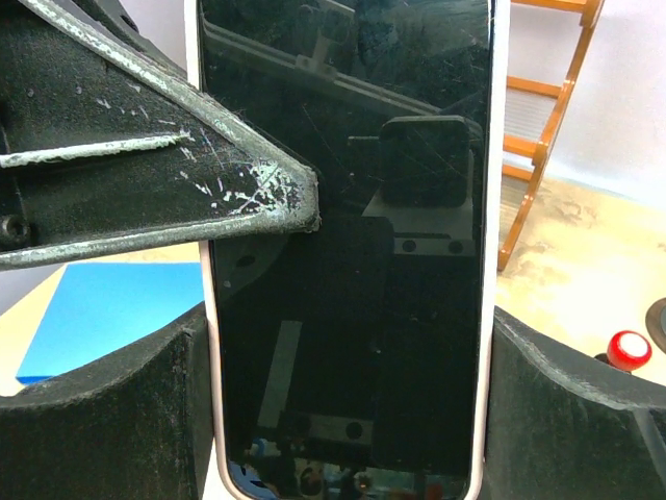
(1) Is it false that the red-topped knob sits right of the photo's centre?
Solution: no
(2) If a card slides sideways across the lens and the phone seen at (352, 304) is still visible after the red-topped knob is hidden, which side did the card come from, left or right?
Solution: right
